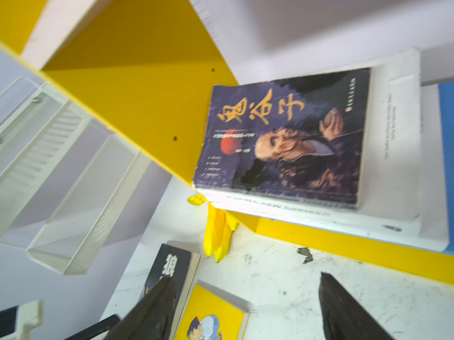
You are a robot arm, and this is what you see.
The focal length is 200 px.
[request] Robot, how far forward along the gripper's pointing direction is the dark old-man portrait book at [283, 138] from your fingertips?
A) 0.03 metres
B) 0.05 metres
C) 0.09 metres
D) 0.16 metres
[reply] D
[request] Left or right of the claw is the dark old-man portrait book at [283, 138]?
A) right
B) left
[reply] A
